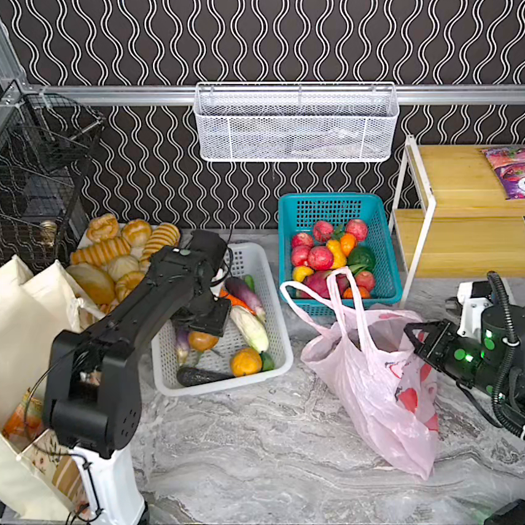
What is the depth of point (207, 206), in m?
1.212
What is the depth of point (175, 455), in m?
0.868
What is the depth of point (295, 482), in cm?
83.6
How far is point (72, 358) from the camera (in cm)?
49.8
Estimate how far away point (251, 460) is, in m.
0.861
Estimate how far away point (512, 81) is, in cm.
94.9
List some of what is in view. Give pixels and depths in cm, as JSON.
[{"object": "green round fruit", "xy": [360, 257], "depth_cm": 109.5}, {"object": "white wooden two-tier shelf", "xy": [462, 210], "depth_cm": 80.5}, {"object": "striped long bread back", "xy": [97, 253], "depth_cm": 113.2}]
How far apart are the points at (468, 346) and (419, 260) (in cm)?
30.1
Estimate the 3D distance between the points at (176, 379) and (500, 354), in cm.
61.4
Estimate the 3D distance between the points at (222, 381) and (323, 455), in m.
0.238
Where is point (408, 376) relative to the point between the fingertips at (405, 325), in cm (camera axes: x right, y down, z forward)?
1.7, 9.1, 4.4
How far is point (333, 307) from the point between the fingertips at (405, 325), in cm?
12.3
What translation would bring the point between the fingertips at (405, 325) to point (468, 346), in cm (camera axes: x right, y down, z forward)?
5.4, 1.7, -11.6
